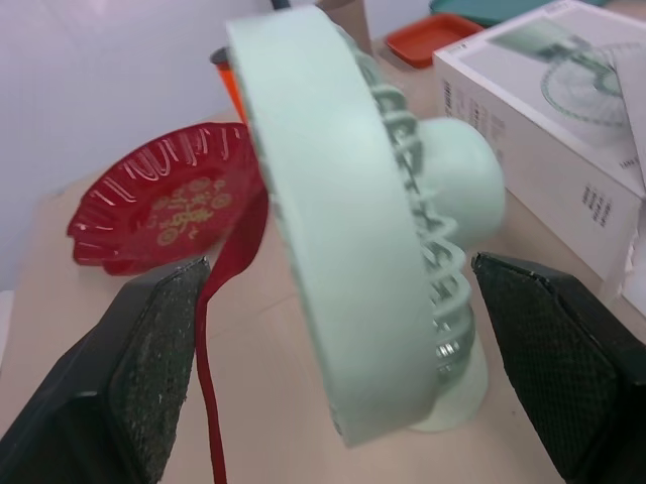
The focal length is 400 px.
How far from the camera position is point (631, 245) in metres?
0.247

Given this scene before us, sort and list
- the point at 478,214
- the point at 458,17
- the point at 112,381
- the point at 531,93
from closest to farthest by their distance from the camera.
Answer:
the point at 112,381 → the point at 478,214 → the point at 531,93 → the point at 458,17

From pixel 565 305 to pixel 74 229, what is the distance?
1.599ft

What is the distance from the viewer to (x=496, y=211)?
0.396 feet

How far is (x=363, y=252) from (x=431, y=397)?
0.036 metres

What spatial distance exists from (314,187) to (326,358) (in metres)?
0.030

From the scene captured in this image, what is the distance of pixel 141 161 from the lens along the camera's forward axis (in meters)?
0.508

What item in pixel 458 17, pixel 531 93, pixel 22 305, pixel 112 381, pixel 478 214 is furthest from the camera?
pixel 458 17

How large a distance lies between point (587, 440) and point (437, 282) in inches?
1.38

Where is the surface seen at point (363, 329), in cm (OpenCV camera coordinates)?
(0.7, 1.6, 6.9)

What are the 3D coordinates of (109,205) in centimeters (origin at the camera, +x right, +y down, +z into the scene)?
(-25.7, -4.1, 47.8)

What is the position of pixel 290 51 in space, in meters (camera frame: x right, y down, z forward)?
(-0.007, -0.038, 0.082)

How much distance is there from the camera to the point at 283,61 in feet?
0.263

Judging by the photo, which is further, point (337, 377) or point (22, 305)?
point (22, 305)

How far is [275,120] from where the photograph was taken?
7.4cm

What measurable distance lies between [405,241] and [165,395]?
51mm

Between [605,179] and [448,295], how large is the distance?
0.741 feet

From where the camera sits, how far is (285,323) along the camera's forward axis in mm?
330

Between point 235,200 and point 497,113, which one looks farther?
point 235,200

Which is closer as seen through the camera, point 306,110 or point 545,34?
point 306,110

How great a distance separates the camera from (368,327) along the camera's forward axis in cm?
6.9

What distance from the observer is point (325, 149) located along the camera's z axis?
0.072 metres

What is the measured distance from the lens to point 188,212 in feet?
1.541
